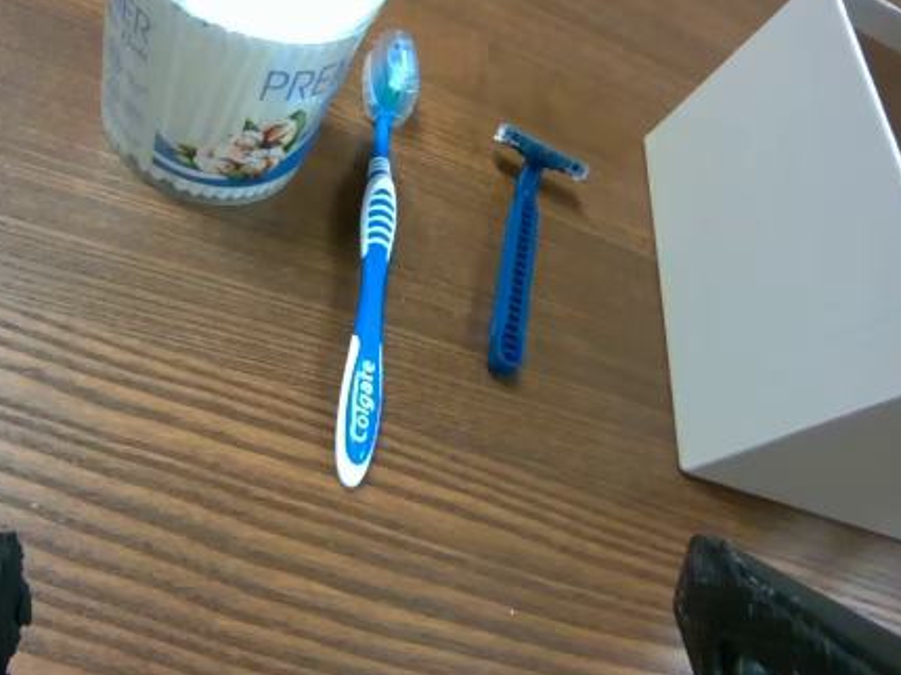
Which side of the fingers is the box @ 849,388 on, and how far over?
About 14.9 cm to the right.
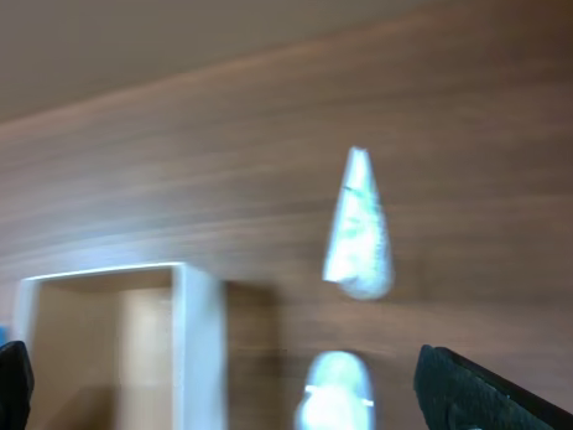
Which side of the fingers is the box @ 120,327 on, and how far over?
About 13.6 cm to the left.
